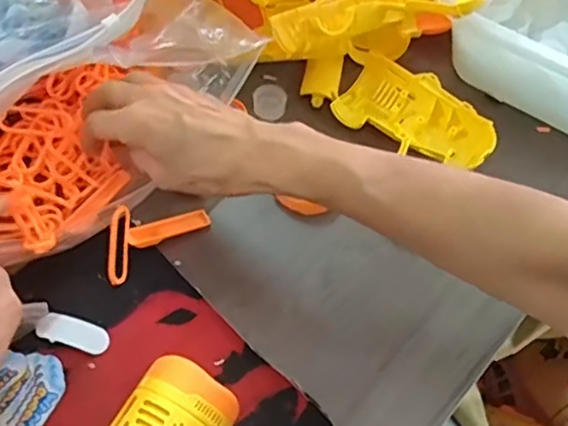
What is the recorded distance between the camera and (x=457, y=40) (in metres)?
0.510

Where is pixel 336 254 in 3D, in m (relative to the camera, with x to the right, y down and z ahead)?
(0.038, 0.030, 0.423)

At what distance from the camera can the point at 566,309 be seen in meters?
0.316

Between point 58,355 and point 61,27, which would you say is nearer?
point 58,355

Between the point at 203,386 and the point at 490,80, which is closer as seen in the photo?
the point at 203,386

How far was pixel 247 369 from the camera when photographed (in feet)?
1.267

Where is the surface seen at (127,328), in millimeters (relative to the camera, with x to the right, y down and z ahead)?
(-106, 78, 399)

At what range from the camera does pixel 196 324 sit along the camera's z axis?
1.329ft

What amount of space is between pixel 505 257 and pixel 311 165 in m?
0.117

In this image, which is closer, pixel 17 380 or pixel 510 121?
pixel 17 380

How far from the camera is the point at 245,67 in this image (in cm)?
47.0

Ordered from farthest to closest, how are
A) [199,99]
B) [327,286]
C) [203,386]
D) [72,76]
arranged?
[72,76] → [327,286] → [199,99] → [203,386]

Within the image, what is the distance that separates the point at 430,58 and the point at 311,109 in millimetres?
131

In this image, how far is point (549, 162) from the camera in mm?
516

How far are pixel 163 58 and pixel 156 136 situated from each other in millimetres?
105

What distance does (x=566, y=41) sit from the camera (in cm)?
47.8

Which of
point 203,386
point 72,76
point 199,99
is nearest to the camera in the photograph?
point 203,386

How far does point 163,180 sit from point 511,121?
1.044ft

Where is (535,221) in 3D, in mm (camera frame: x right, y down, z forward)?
(133, 4, 315)

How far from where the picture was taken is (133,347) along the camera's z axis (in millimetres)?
395

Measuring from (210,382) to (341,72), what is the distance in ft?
1.019

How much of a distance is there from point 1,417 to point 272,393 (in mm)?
165

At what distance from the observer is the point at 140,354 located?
1.292 feet
